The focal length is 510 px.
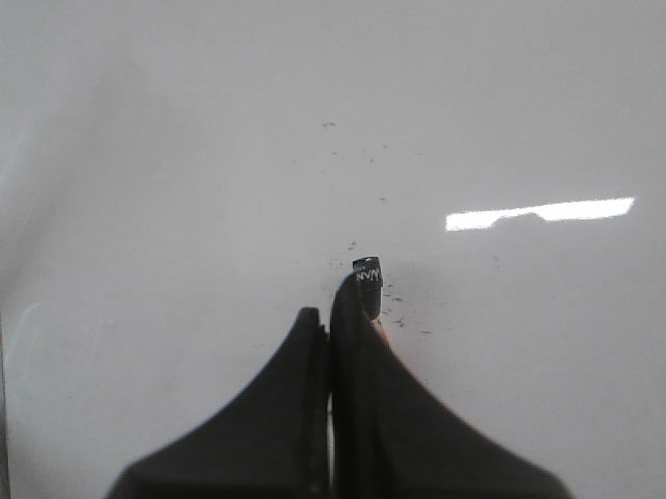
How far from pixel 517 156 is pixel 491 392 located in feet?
0.55

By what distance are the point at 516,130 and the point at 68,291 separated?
1.211 feet

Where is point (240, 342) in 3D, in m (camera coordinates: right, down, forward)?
(-0.071, 0.088, 0.389)

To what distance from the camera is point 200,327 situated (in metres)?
0.40

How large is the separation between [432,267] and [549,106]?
13.9cm

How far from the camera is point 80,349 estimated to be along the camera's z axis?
0.41 m

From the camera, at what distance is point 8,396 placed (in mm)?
420

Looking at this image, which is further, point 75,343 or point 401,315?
point 75,343

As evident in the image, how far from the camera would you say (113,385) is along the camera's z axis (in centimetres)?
40.4

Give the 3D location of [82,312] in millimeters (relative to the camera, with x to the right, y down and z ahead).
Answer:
(-202, 69, 413)

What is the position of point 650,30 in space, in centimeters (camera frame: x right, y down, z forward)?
(21.6, -13.4, 35.0)

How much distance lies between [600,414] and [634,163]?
171 millimetres

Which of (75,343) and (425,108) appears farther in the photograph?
(75,343)

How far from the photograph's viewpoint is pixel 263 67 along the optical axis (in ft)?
1.31

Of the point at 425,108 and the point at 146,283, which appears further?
the point at 146,283

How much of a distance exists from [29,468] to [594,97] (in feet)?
1.69

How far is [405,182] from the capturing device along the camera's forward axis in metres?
0.37

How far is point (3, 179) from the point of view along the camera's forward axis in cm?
43.8

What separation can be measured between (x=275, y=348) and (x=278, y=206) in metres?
0.11

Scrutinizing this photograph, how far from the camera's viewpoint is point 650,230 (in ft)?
1.13

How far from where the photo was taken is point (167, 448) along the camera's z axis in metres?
0.06
